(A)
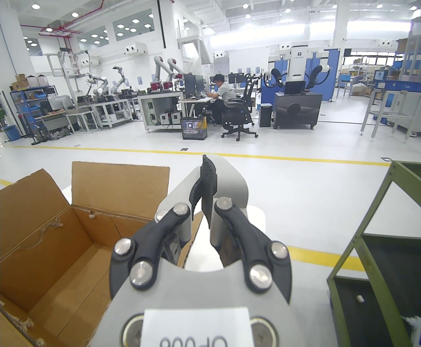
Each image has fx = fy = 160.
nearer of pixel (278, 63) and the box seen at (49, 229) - The box seen at (49, 229)
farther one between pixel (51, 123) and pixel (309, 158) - Pixel (51, 123)
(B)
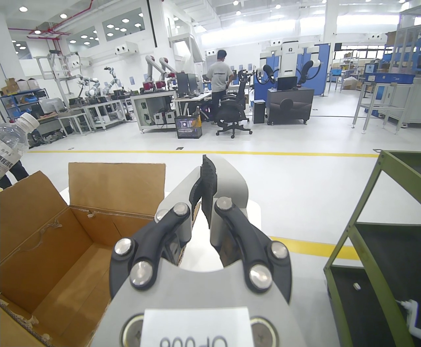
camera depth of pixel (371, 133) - 7.9 feet
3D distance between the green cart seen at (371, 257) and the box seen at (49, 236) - 3.2 feet
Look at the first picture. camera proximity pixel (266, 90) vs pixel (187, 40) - Pixel (266, 90)
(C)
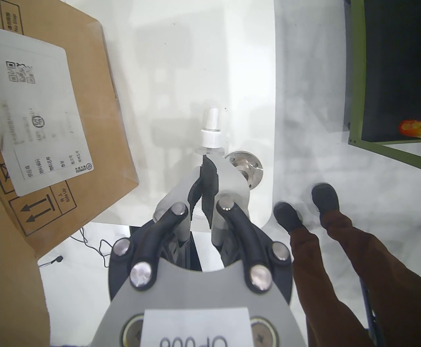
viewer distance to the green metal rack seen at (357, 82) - 1.7 feet
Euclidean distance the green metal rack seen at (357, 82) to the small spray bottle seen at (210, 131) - 2.3 feet
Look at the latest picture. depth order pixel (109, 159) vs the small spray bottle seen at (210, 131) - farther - Pixel (109, 159)
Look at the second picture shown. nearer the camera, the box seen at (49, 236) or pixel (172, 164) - The box seen at (49, 236)
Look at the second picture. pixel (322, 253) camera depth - 3.1 feet
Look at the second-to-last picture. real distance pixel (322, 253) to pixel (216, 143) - 6.8 feet
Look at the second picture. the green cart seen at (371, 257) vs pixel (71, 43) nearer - The green cart seen at (371, 257)
